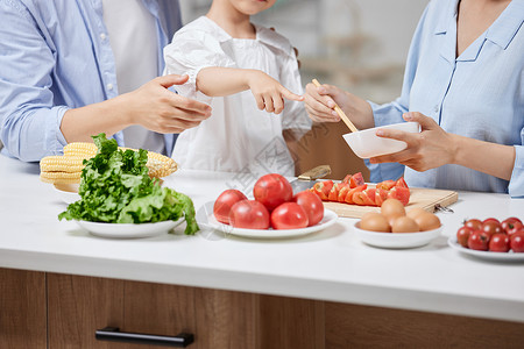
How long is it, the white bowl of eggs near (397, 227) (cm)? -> 15.0
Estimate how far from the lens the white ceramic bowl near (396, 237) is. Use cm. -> 156.2
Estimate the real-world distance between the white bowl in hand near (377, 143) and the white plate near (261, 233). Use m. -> 0.407
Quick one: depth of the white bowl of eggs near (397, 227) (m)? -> 1.576
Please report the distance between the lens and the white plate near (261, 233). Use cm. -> 161.5
